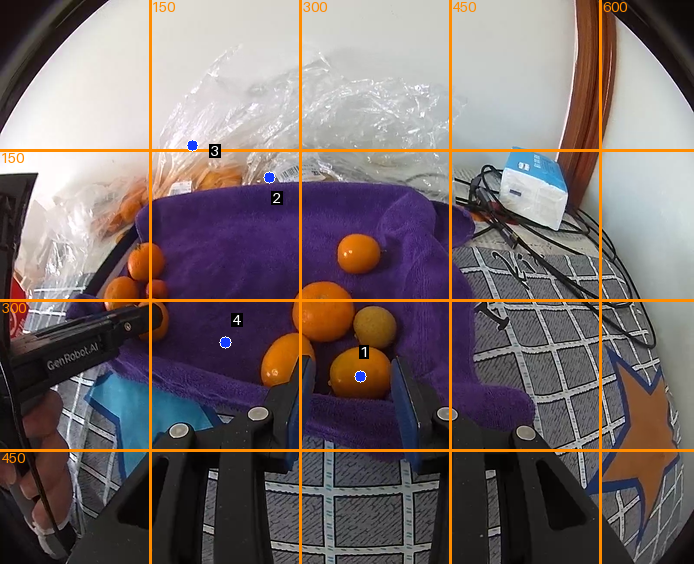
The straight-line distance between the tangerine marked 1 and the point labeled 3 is 15 in.
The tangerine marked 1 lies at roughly 5 in from the camera.
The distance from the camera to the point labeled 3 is 12 in.
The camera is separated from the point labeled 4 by 7 in.
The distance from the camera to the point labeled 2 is 11 in.
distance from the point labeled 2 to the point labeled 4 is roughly 8 in
